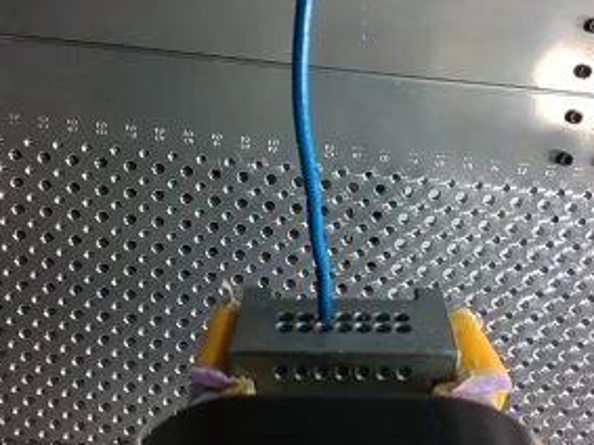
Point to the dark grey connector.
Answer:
(341, 336)

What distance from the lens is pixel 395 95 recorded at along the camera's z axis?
438 mm

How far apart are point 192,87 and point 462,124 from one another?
0.627 ft

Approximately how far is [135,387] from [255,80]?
0.865ft

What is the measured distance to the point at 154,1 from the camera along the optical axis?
0.429 metres

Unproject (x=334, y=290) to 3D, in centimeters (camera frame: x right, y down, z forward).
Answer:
(3.0, 5.4, 49.7)

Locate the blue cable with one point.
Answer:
(305,122)

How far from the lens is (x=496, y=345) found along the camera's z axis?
0.492 metres

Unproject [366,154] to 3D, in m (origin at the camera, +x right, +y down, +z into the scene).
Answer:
(0.050, -0.049, 0.452)

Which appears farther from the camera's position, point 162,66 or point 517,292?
point 517,292

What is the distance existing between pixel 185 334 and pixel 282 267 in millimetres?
95

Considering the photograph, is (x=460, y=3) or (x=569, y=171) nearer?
(x=460, y=3)

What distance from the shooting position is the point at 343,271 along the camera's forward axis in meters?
0.480

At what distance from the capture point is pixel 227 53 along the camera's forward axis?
43.6 centimetres

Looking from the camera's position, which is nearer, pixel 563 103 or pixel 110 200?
pixel 563 103

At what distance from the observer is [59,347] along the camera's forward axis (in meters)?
0.509

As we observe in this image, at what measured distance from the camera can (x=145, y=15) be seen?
432mm

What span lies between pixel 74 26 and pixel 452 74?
25.7 cm

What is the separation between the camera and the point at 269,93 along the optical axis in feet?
1.452
